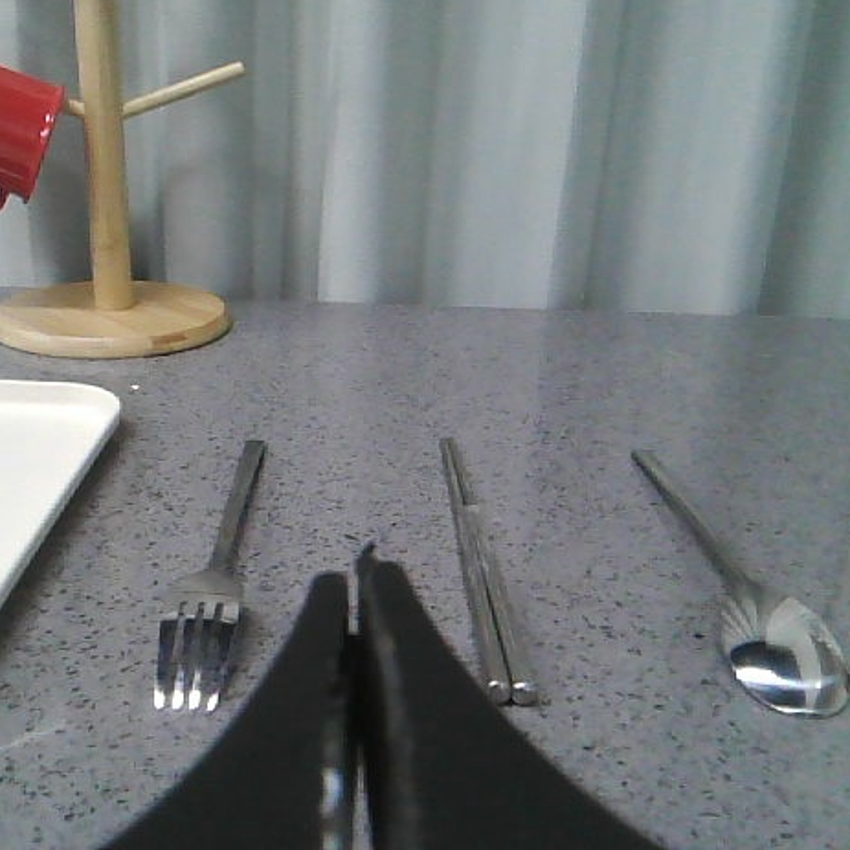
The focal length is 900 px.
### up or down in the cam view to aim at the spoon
down

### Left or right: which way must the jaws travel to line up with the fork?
left

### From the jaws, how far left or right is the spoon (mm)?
right by 134 mm

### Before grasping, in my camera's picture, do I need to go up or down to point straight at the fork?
down

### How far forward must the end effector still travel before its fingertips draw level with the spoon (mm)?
143 mm

